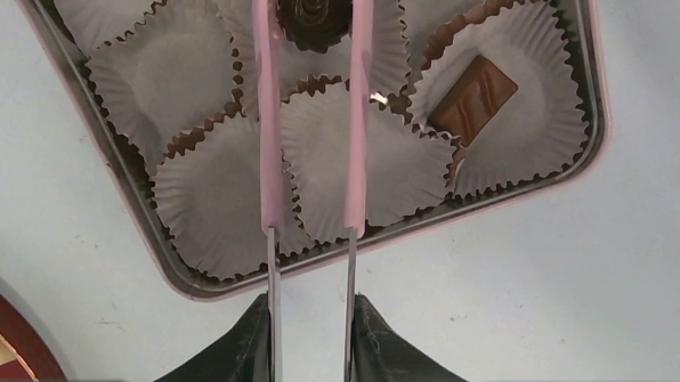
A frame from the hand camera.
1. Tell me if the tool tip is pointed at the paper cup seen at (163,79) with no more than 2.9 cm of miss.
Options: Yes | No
No
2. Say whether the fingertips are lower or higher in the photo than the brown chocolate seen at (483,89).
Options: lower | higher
lower
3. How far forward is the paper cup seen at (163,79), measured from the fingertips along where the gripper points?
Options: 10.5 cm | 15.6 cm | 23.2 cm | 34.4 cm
10.5 cm
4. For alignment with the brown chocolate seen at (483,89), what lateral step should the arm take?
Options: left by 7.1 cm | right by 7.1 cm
right by 7.1 cm
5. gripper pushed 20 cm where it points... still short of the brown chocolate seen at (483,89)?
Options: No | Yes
No
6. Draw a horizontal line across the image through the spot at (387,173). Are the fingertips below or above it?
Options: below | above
below
